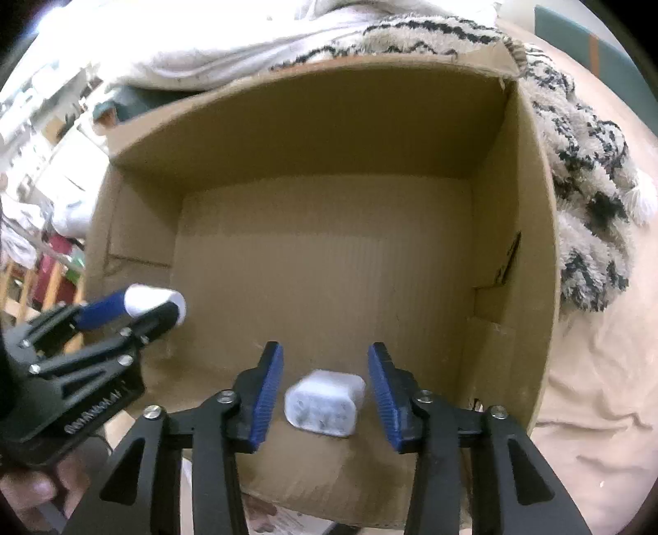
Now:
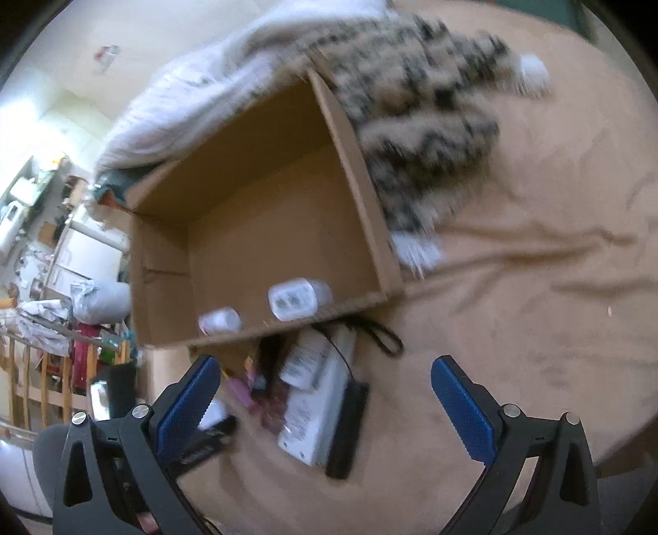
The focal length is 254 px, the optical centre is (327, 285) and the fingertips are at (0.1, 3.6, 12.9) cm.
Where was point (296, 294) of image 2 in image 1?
[329, 406]
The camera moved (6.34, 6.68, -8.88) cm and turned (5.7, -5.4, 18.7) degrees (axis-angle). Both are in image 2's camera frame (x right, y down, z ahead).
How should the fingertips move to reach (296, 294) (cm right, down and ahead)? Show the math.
In image 1: (329, 406)
Lens distortion: small
Without the rotation = (329, 406) rotated by (-5.7, 5.4, -18.7) degrees = (399, 428)
Disparity in y = 428 - 294 = 134 px
Pixels from centre = 428 - 285 = 143 px
Depth = (focal length * move down - pixels from centre * move ahead) / disparity = (254 * 6.68 - 143 * (-8.88)) / 134 = (1696.72 - (-1269.84)) / 134 = 2966.56 / 134 = 22.1 cm
Right of the camera = (x - centre x) * depth / focal length = (296 - 327) * 22.1 / 254 = -2.7 cm
Down from the camera = (y - centre y) * depth / focal length = (294 - 285) * 22.1 / 254 = 0.8 cm
Offset = (right, down, depth) - fingertips = (-2.7, 0.8, 22.1) - (0.1, 3.6, 12.9) = (-2.8, -2.8, 9.2) cm
Would the fingertips close on that exact spot? no
